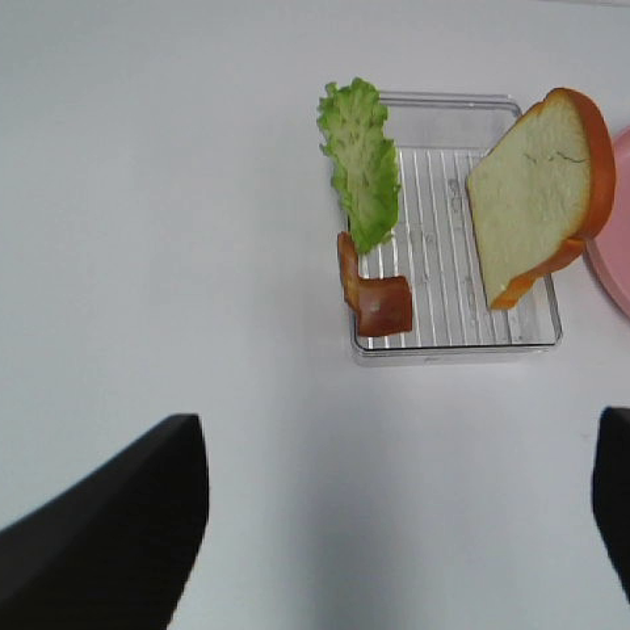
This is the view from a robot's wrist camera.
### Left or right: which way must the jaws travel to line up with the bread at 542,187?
Right.

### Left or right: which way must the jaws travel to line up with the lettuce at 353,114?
Left.

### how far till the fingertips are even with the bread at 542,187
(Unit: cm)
Around 28.9cm.

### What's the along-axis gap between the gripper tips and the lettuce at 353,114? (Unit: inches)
Around 13.3in.

